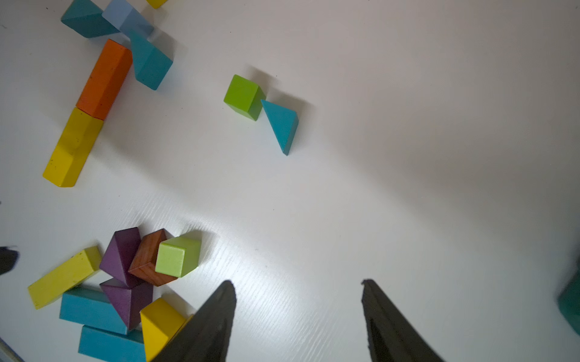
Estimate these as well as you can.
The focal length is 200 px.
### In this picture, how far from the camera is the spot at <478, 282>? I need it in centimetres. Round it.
21

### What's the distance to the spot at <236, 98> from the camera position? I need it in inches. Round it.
8

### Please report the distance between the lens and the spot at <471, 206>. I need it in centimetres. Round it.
22

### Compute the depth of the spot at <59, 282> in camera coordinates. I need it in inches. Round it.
10

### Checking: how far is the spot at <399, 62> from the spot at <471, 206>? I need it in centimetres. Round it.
17

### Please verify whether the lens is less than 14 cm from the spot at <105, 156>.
No

